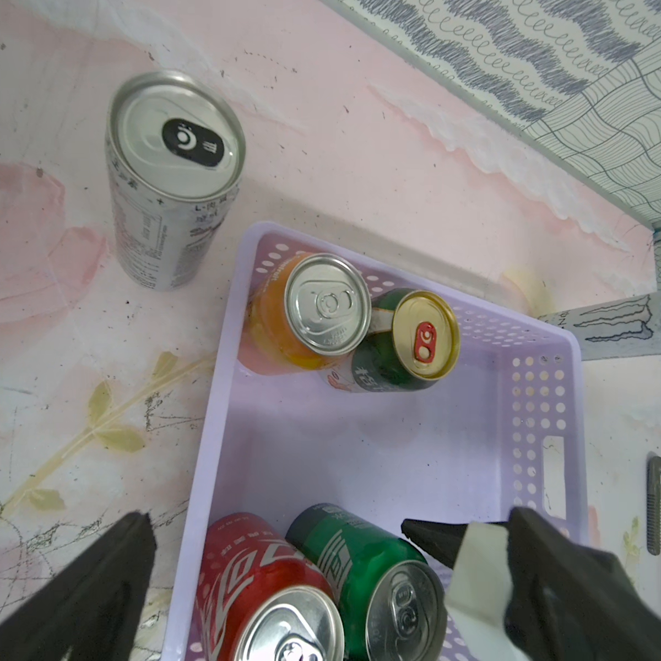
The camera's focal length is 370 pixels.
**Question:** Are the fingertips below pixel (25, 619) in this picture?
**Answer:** Nope.

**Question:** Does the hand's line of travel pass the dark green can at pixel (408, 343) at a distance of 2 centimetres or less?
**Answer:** Nope.

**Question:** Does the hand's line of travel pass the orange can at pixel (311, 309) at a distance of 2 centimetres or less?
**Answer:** Yep.

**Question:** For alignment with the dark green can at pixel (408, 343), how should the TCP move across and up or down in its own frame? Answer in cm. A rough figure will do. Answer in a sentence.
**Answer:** The sideways and vertical offset from the gripper's axis to the dark green can at pixel (408, 343) is 5 centimetres right and 3 centimetres down.

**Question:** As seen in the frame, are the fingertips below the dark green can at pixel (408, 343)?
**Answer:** Yep.

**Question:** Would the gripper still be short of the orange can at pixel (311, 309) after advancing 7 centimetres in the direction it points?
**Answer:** Yep.

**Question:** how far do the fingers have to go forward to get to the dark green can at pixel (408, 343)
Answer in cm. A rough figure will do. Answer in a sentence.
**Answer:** The fingertips would come level with the dark green can at pixel (408, 343) after a forward move of 14 centimetres.

